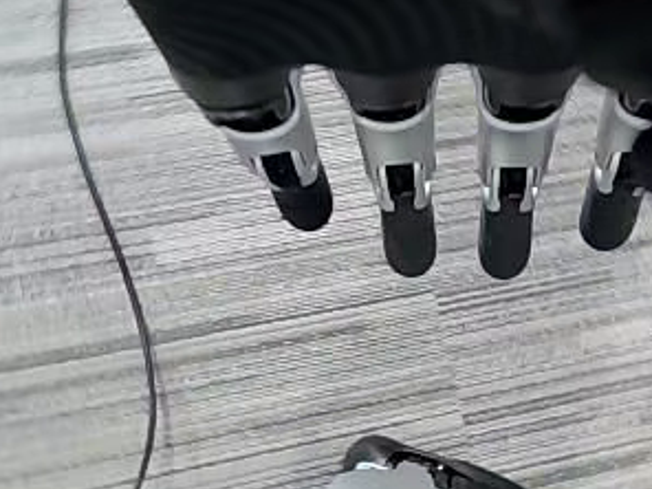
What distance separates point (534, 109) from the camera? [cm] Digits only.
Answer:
12.8
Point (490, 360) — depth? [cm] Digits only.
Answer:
59.4
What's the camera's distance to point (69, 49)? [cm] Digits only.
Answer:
71.0
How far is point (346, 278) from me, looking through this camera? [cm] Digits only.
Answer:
62.8
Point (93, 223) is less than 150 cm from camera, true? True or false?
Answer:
True.
